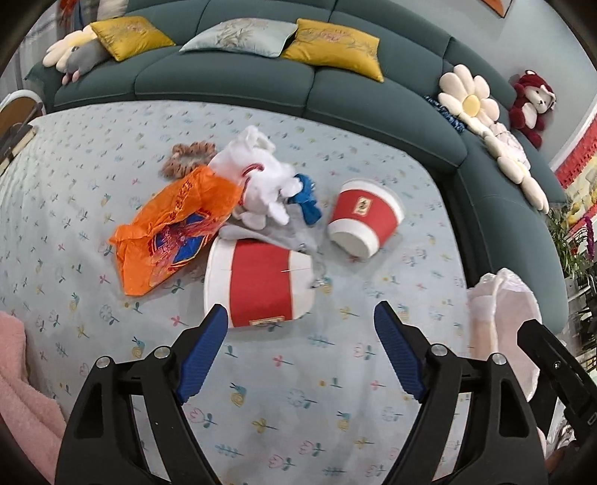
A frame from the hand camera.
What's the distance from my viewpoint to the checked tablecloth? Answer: I'd need a view that shows the checked tablecloth, and this one doesn't.
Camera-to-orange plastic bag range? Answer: 0.21 m or so.
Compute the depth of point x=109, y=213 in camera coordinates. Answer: I'd estimate 0.21 m.
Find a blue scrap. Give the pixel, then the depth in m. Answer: x=307, y=197, 0.26 m
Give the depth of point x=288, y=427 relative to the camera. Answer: Its depth is about 0.15 m.
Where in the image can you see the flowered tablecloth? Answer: x=111, y=157
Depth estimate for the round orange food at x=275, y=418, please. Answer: I don't see any round orange food in this image.
